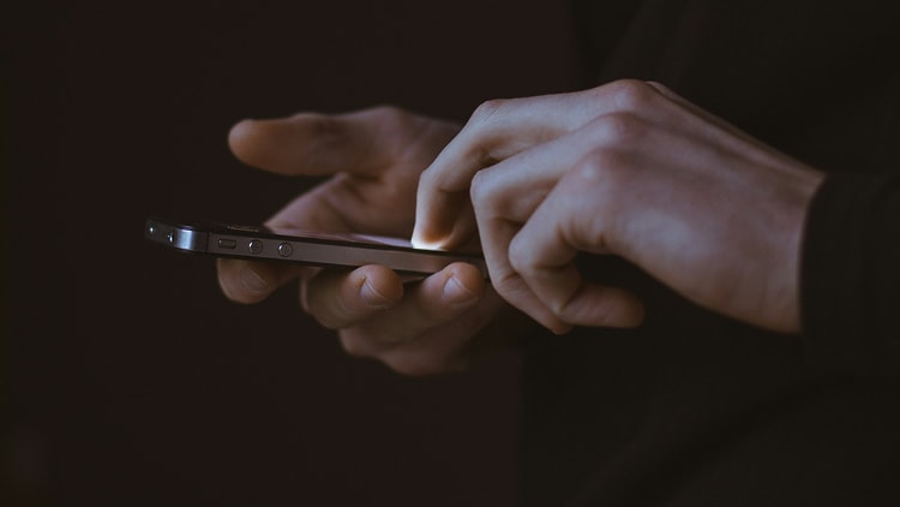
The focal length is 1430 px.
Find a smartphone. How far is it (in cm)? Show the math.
Pixel: (303, 246)
Edges: (144, 232), (485, 266)
Apparent size = √((485 − 144)² + (266 − 232)²) = 343 px
Actual size ≈ 12.5 cm
Depth = focal length × actual size ÷ apparent size = 1430 × 12.5 ÷ 343 = 52.1 cm
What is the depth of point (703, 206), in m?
0.408
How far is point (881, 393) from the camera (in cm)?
48.3
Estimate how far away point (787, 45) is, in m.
0.494
